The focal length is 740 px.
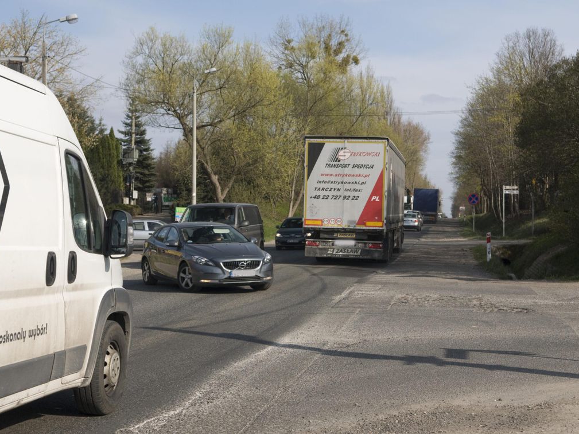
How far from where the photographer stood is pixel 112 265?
19.7 feet

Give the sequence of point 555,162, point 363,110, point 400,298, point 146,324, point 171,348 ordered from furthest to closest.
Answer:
point 363,110 > point 555,162 > point 400,298 > point 146,324 > point 171,348

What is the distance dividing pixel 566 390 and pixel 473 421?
154 centimetres

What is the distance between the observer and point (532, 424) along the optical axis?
561cm

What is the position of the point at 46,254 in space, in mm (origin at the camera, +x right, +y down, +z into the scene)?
(-1535, 235, 4699)

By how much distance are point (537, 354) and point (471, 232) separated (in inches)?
1845

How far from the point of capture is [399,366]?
789 centimetres

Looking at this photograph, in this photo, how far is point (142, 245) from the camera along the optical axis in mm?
31562

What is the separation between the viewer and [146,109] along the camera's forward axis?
42718mm

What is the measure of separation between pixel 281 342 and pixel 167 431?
4.05m

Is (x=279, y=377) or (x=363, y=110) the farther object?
(x=363, y=110)

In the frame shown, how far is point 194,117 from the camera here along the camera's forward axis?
35847mm

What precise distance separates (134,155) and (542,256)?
21.4 meters

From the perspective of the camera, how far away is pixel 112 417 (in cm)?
583

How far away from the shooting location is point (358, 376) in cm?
743

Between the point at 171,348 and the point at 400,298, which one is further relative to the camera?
the point at 400,298

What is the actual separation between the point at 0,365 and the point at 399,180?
80.9ft

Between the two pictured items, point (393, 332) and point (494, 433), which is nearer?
point (494, 433)

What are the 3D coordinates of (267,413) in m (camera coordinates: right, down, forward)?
(-0.18, 1.59, 5.99)

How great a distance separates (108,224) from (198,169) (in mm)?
45337

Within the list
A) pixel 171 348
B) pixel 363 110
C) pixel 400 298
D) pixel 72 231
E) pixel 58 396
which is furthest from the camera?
pixel 363 110

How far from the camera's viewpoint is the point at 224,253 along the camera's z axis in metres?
15.1

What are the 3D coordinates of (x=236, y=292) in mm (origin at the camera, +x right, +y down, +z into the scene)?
(-1105, 1574, 15563)
